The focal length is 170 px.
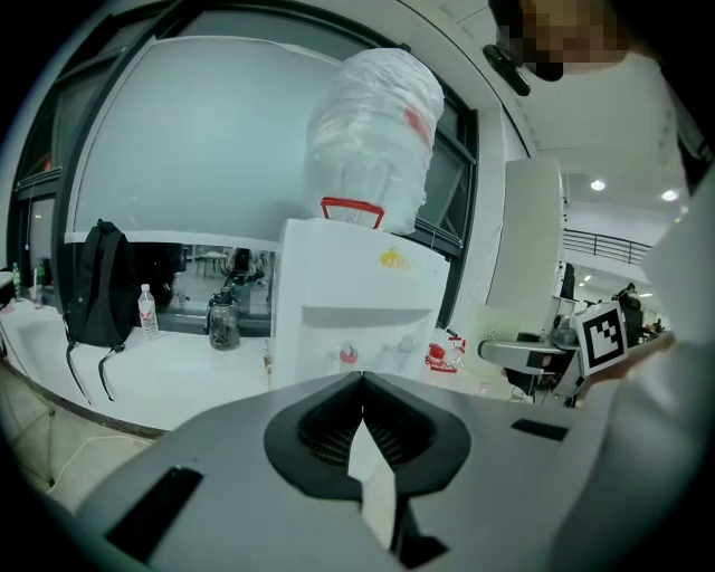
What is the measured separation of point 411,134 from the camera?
226 millimetres

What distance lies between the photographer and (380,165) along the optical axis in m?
0.22

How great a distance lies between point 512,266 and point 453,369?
0.90 m

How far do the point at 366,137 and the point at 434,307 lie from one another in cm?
31.1

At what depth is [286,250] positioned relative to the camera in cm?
16.5

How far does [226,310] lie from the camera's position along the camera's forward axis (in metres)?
0.51

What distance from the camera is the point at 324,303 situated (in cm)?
19.7

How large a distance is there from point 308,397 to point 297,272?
13.0 centimetres

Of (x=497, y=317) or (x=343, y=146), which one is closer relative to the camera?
(x=497, y=317)

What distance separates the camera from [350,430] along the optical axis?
0.09 m

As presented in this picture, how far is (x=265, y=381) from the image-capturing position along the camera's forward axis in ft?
1.49

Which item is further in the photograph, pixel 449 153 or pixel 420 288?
pixel 449 153

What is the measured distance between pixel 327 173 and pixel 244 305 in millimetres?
892

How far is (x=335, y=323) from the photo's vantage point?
0.25 meters

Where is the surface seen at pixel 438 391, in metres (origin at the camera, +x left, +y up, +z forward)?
(-0.042, -0.056, 0.077)

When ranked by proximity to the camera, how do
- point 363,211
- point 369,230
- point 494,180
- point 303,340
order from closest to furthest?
point 369,230 → point 303,340 → point 363,211 → point 494,180

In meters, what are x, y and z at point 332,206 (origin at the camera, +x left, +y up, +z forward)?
(0.044, 0.132, 0.260)

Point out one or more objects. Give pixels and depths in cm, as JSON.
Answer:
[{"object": "taps", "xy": [349, 355], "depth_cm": 21.4}]
